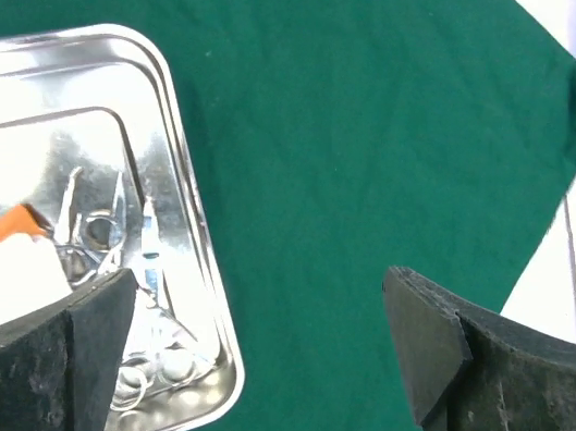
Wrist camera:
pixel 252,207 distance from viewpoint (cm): 30
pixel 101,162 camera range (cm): 27
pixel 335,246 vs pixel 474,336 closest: pixel 474,336
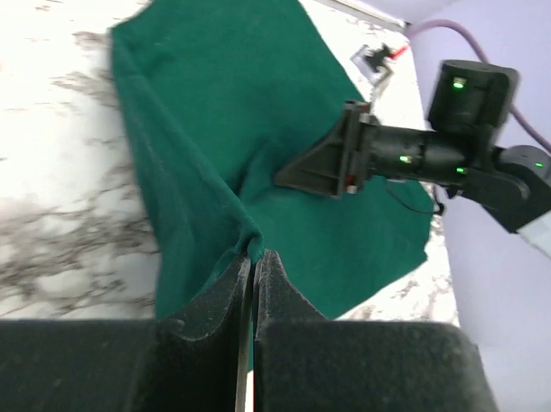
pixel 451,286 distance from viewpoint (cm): 77
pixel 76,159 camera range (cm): 30
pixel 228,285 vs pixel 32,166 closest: pixel 228,285
